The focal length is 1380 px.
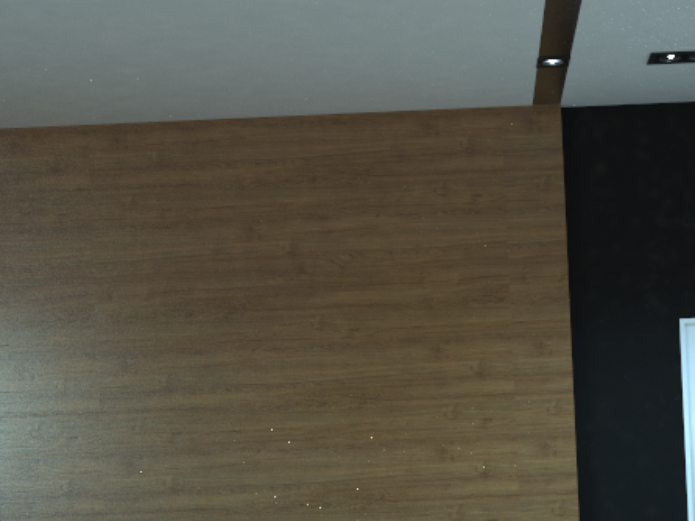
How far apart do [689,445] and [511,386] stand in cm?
134

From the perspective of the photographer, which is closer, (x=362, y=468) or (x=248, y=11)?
(x=248, y=11)

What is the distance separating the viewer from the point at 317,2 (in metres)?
7.59

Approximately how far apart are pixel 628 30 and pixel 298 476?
12.6ft

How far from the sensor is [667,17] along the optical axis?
7.94 metres

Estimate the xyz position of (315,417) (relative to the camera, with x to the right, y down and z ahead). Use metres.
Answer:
(-0.23, 1.11, 9.80)

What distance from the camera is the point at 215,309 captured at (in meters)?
9.97

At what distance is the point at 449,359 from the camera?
975cm

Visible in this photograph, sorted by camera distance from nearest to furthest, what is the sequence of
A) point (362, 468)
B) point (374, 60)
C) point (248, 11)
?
point (248, 11) → point (374, 60) → point (362, 468)

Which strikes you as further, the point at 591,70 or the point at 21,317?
the point at 21,317

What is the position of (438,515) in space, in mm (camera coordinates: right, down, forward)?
(635, 1793, 9626)

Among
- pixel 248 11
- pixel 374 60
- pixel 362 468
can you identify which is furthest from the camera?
pixel 362 468

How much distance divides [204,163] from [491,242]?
6.92ft

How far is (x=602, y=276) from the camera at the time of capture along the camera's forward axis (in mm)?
9816

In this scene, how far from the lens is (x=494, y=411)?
9.68 m

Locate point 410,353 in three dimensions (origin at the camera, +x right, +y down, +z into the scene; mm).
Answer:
(444, 654, 9788)

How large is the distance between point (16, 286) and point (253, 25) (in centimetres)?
320

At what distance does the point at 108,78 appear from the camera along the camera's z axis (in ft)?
29.6

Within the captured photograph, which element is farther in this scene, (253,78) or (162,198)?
(162,198)

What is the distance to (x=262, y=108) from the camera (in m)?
9.86

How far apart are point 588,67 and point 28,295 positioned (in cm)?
424

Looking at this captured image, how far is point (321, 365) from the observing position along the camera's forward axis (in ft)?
32.3

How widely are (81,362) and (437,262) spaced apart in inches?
103
